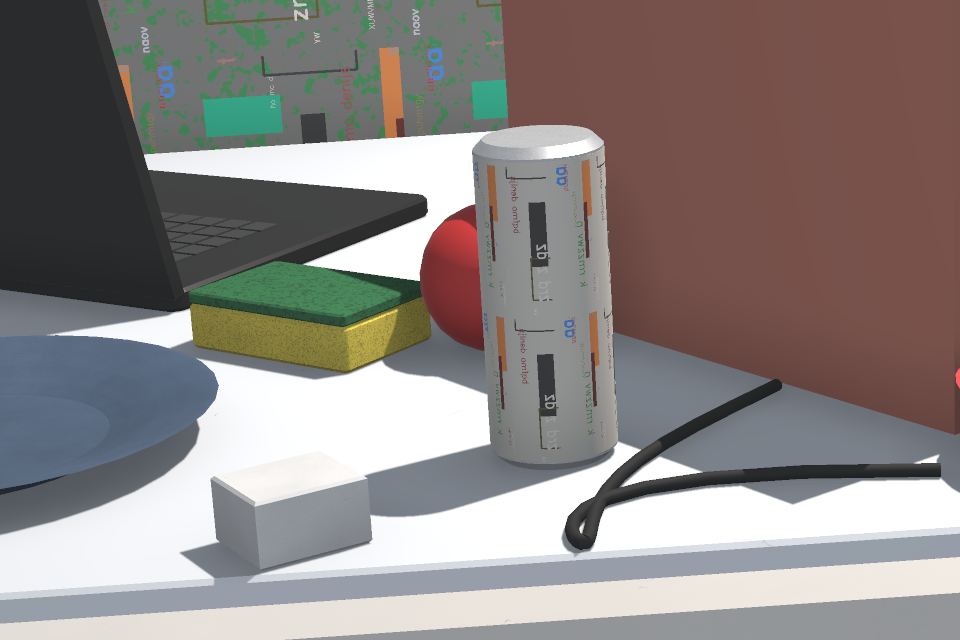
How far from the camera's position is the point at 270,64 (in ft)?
5.323

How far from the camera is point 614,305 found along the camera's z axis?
1.135 meters

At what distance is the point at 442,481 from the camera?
947 mm

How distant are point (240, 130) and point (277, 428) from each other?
63.9 cm

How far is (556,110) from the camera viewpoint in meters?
1.140

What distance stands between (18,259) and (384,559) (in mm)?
472

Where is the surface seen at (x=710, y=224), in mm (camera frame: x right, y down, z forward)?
(105, -43, 1063)

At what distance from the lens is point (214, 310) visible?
1.141 metres

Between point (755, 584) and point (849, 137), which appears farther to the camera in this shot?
point (849, 137)

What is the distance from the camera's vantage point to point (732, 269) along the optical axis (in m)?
1.057

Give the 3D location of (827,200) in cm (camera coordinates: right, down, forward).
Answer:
(14.8, -5.1, 99.7)

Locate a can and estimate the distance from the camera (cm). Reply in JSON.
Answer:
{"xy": [546, 295], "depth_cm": 92.8}

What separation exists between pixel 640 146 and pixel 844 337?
14.9 centimetres

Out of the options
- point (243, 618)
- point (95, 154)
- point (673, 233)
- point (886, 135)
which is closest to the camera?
point (243, 618)

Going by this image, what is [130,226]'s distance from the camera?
3.960ft

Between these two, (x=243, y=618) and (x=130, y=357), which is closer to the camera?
(x=243, y=618)

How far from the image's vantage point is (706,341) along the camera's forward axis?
3.553 feet

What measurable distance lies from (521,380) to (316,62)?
72.4cm
